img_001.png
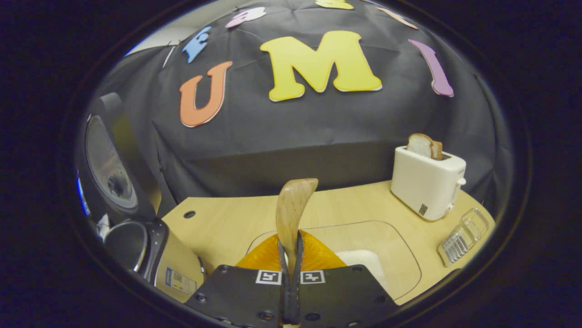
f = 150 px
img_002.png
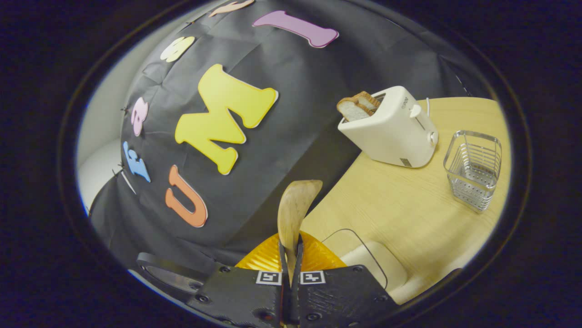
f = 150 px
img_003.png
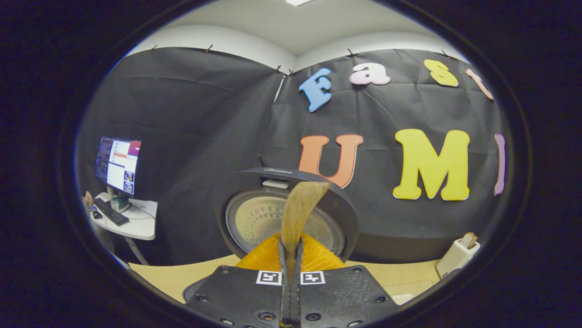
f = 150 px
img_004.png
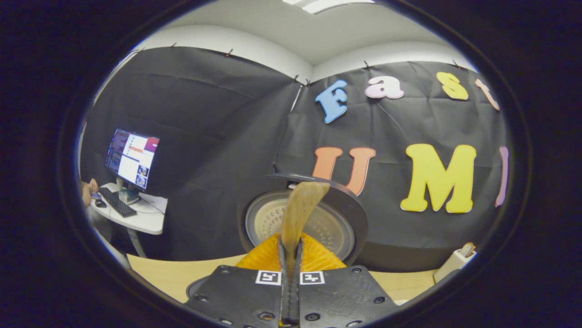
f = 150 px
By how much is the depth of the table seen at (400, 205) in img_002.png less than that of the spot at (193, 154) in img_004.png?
64.5 cm

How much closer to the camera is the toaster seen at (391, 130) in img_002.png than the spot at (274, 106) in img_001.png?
21.8 cm

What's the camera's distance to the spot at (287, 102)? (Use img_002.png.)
39.2 cm

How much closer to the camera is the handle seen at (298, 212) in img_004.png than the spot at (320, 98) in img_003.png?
67.7 cm

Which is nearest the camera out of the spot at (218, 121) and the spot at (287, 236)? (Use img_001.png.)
the spot at (287, 236)

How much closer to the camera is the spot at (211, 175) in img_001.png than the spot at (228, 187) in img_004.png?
31.9 cm

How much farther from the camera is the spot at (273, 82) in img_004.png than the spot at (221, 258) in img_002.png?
31.4 cm

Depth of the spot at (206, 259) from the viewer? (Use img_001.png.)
26.0 cm

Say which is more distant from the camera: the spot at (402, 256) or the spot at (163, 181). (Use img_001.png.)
the spot at (163, 181)

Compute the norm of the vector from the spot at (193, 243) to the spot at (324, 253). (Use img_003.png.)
115.4 cm

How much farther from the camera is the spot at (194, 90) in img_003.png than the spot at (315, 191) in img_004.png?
66.7 cm

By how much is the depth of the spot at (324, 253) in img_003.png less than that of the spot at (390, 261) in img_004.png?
30.9 cm

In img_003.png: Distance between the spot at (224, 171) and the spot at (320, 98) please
79.8 cm

